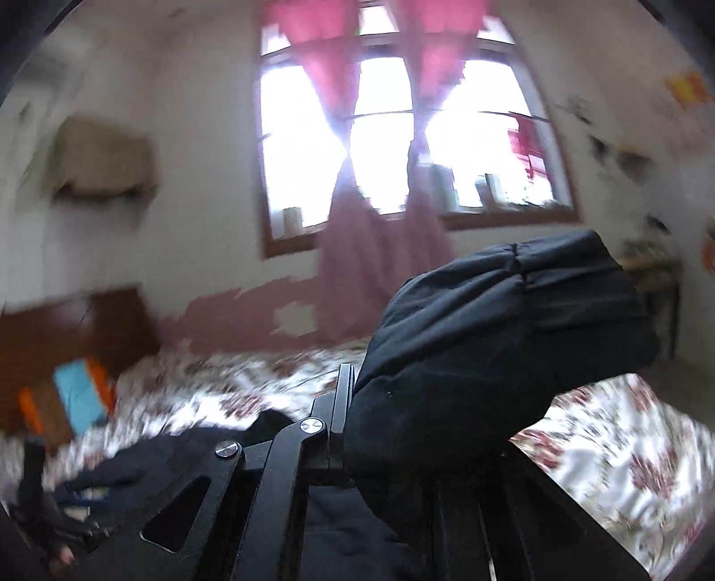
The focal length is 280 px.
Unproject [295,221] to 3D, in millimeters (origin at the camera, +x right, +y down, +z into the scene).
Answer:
(-313, -398, 1290)

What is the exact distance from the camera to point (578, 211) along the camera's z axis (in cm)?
115.9

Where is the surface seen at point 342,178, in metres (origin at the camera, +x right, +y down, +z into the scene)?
(-0.076, -0.582, 1.206)

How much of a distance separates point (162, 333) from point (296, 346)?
86.5 cm

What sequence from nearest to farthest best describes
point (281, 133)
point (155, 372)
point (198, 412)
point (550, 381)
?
point (550, 381) < point (198, 412) < point (155, 372) < point (281, 133)

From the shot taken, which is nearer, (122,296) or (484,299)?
(484,299)

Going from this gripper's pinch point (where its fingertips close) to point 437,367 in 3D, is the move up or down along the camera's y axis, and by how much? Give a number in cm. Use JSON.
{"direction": "up", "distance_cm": 1.9}

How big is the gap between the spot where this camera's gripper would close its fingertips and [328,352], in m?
0.871

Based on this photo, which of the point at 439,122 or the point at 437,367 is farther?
the point at 439,122

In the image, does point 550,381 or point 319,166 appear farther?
point 319,166

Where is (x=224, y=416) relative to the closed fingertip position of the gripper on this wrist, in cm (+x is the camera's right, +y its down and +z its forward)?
(-32.1, 23.4, 43.4)

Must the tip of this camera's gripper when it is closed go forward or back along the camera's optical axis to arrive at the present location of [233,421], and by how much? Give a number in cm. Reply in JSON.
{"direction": "forward", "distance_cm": 41.4}

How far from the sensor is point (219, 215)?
125.2 centimetres

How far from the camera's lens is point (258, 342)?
1.309 m

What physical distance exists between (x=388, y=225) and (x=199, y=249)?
0.977 m

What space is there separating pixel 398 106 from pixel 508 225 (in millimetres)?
827

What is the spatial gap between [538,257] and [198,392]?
1.138m

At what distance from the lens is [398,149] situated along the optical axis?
47.65 inches

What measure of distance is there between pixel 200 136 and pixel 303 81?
667 mm

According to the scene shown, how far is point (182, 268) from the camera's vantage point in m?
1.284

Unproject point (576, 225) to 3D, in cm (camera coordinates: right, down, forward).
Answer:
(124.0, -44.3, 116.6)

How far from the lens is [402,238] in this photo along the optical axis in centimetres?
118.3

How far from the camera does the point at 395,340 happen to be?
82 mm

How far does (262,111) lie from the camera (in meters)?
1.174

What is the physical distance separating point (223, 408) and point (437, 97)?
160.4 cm

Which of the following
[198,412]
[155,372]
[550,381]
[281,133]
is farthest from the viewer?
[281,133]

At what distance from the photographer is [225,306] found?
4.269ft
